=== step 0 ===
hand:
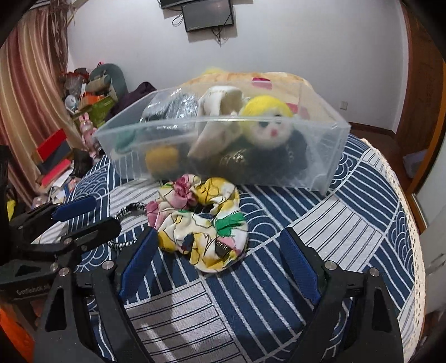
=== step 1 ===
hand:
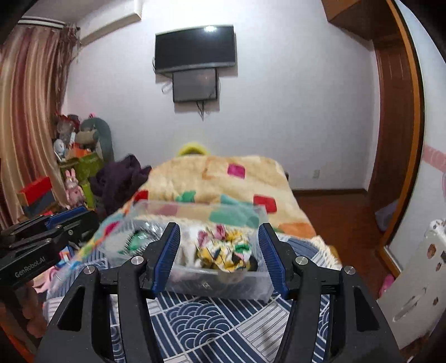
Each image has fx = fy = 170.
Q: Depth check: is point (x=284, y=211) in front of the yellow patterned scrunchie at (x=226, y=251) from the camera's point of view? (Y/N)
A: N
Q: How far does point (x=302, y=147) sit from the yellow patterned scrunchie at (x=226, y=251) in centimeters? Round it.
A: 163 cm
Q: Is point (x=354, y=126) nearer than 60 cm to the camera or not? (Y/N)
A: N
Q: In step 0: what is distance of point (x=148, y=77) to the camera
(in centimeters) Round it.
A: 132 cm
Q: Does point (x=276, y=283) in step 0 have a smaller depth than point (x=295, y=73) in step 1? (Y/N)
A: Y
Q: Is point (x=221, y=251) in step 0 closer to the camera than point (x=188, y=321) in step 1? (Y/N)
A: Y
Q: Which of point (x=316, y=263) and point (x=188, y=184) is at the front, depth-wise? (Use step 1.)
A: point (x=316, y=263)
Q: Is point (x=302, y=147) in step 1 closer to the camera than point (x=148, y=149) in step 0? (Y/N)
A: N
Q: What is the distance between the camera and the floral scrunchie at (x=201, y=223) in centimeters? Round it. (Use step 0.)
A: 12 cm
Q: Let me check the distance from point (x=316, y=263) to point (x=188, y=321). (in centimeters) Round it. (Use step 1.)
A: 23 cm
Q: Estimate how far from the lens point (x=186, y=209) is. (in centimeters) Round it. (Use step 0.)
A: 14 cm
